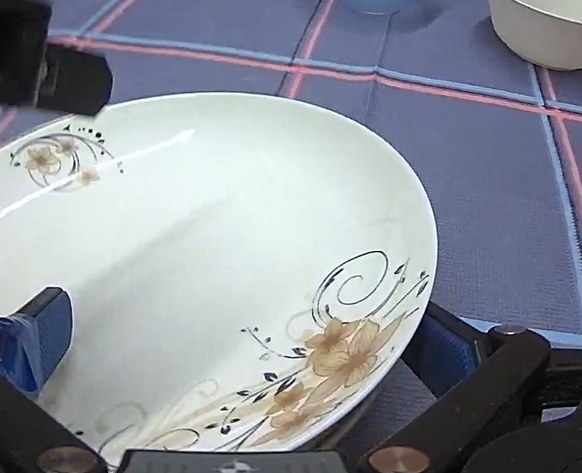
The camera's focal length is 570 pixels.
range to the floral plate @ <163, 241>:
7.0 inches.
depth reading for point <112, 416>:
5.6 inches.
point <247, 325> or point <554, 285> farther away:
Point <554, 285>.
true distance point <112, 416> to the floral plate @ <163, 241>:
2.4 inches.
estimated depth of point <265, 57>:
13.0 inches.
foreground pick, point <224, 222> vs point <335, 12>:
Point <224, 222>.
